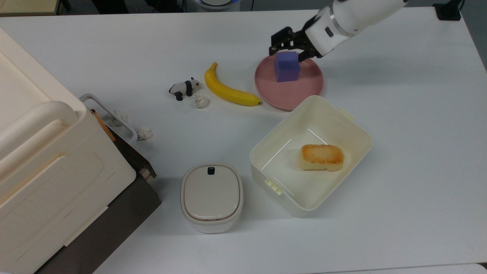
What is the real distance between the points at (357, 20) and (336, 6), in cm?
5.3
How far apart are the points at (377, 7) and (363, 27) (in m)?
0.067
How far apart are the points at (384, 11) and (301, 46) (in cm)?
21.5
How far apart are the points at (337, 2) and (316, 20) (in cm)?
5.0
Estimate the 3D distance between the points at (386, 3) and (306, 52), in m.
0.294
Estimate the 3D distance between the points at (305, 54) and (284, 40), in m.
0.120
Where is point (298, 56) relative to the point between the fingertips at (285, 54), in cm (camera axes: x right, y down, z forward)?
3.7, -0.1, 2.0
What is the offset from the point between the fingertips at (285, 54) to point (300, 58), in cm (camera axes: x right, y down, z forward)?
4.1, 0.6, 1.5
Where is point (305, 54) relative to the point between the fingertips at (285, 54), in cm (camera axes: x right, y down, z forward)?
5.0, 0.0, -0.2
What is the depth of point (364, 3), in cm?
60.5
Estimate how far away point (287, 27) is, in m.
0.754
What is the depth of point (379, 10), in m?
0.600
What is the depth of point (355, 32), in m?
0.675
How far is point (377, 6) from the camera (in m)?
0.596
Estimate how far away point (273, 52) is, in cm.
83.0
